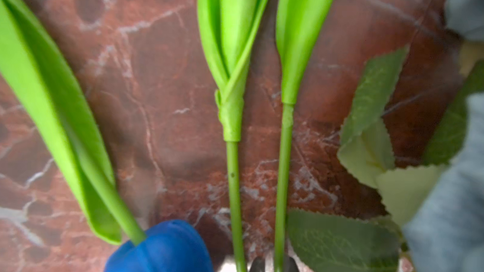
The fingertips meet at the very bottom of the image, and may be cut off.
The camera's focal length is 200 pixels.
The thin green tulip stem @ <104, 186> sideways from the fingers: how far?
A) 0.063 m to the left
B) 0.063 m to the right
A)
